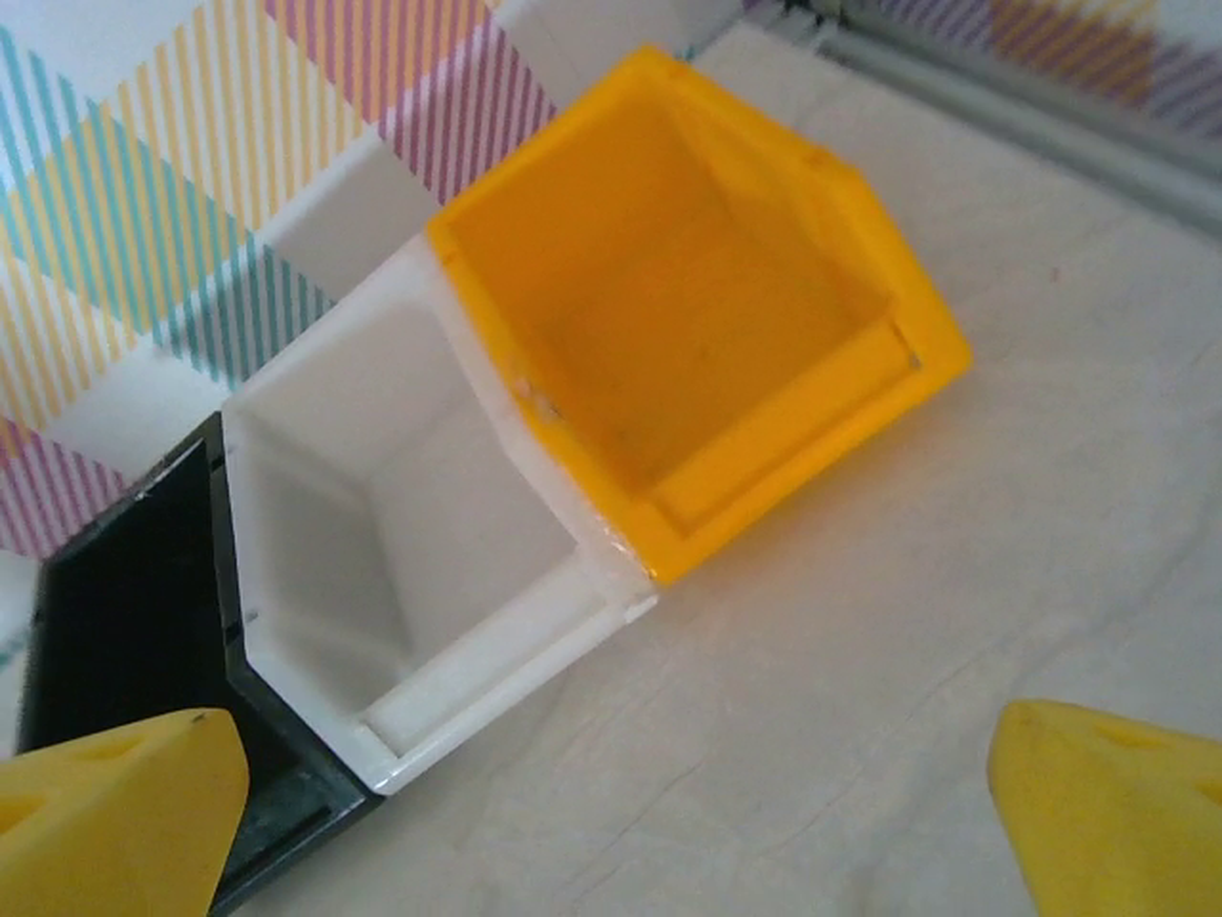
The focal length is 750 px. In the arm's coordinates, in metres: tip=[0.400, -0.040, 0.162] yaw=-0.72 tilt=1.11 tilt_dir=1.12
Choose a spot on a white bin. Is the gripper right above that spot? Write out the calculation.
White bin: pixel (499, 658)
Going straight down, the gripper lands at: (874, 856)
Gap right in the image ≈ -0.099 m
Gap up in the image ≈ 0.060 m
Image right, in the arm's axes = (cos(yaw), sin(yaw)) = (cos(-0.72), sin(-0.72)) = (0.752, -0.659)
Image up, in the arm's axes = (-sin(yaw), cos(yaw)) = (0.659, 0.752)
Move = gap right × image right + gap up × image up = -0.099 × (0.752, -0.659) + 0.060 × (0.659, 0.752) = (-0.035, 0.110) m
Goal = tip + move = (0.400, -0.040) + (-0.035, 0.110) = (0.365, 0.070) m
Length of the move = √((-0.035)² + 0.110²) = 0.115 m
Lined up (within 0.02 m)? 0.115 ≥ 0.02, so no
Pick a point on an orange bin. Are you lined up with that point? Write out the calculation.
Orange bin: pixel (745, 465)
Going straight down, the gripper lands at: (874, 856)
Gap right in the image ≈ -0.009 m
Gap up in the image ≈ 0.105 m
Image right, in the arm's axes = (cos(yaw), sin(yaw)) = (cos(-0.72), sin(-0.72)) = (0.752, -0.659)
Image up, in the arm's axes = (-sin(yaw), cos(yaw)) = (0.659, 0.752)
Move = gap right × image right + gap up × image up = -0.009 × (0.752, -0.659) + 0.105 × (0.659, 0.752) = (0.062, 0.085) m
Goal = tip + move = (0.400, -0.040) + (0.062, 0.085) = (0.462, 0.045) m
Length of the move = √(0.062² + 0.085²) = 0.105 m
Lined up (within 0.02 m)? 0.105 ≥ 0.02, so no
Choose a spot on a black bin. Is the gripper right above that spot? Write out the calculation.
Black bin: pixel (113, 631)
Going straight down, the gripper lands at: (874, 856)
Gap right in the image ≈ -0.283 m
Gap up in the image ≈ 0.094 m
Image right, in the arm's axes = (cos(yaw), sin(yaw)) = (cos(-0.72), sin(-0.72)) = (0.752, -0.659)
Image up, in the arm's axes = (-sin(yaw), cos(yaw)) = (0.659, 0.752)
Move = gap right × image right + gap up × image up = -0.283 × (0.752, -0.659) + 0.094 × (0.659, 0.752) = (-0.151, 0.257) m
Goal = tip + move = (0.400, -0.040) + (-0.151, 0.257) = (0.249, 0.217) m
Length of the move = √((-0.151)² + 0.257²) = 0.298 m
Lined up (within 0.02 m)? 0.298 ≥ 0.02, so no
